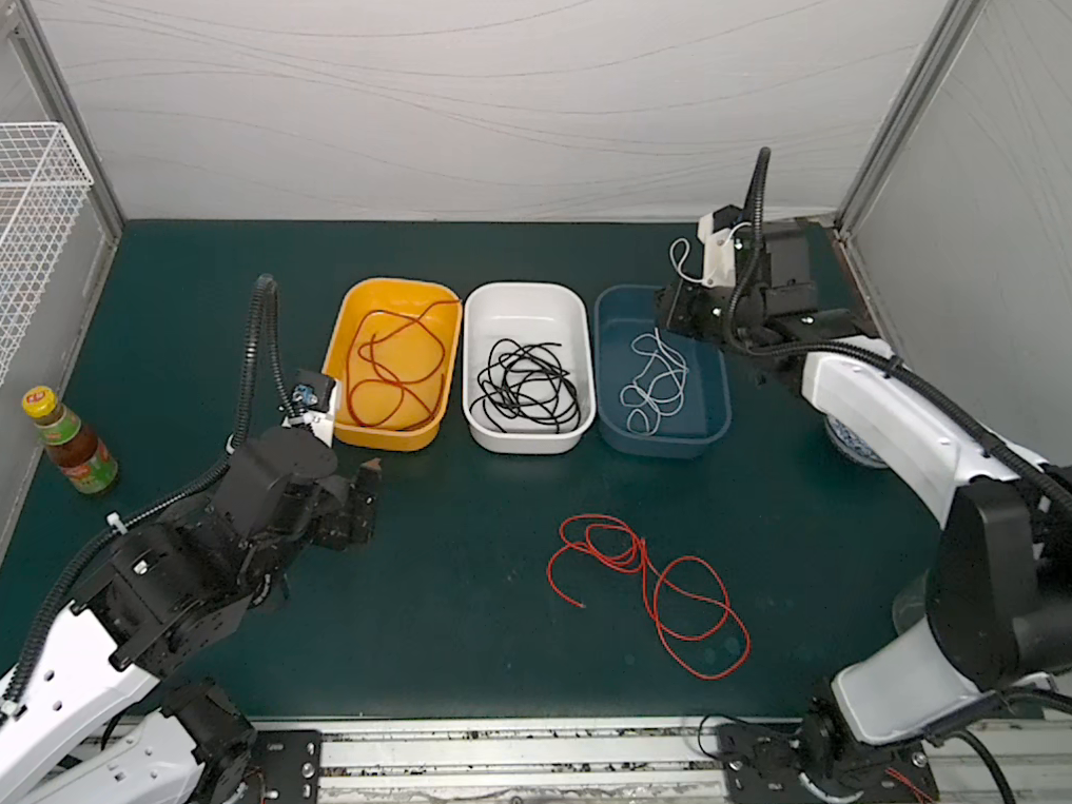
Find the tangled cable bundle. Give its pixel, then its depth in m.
(685, 602), 0.858 m
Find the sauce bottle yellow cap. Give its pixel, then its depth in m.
(75, 449), 0.853 m
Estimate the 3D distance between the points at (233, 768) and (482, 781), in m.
0.246
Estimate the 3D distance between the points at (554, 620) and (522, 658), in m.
0.055
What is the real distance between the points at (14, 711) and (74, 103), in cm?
86.5
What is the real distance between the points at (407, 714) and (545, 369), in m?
0.458
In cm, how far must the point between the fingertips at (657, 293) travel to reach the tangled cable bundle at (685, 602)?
34.9
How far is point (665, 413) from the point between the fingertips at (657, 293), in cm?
18.4
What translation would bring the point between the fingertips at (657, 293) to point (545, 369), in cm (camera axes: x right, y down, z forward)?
-11.6, 10.4, 14.2
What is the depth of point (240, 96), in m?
1.079
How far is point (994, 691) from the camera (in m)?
0.466
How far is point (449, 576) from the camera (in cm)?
87.6
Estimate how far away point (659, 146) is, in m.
1.144
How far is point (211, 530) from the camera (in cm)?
52.4
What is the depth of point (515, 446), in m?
0.980
